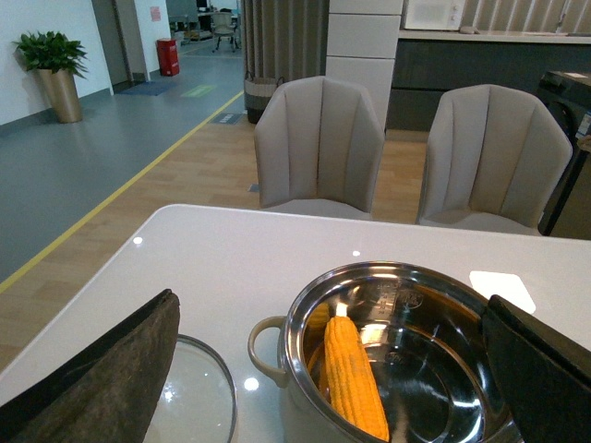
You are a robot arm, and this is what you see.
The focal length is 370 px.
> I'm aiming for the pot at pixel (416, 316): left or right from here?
right
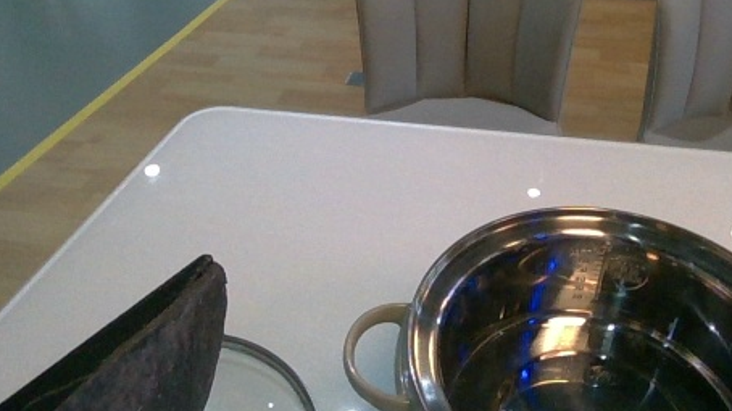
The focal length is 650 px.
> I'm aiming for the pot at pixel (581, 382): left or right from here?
right
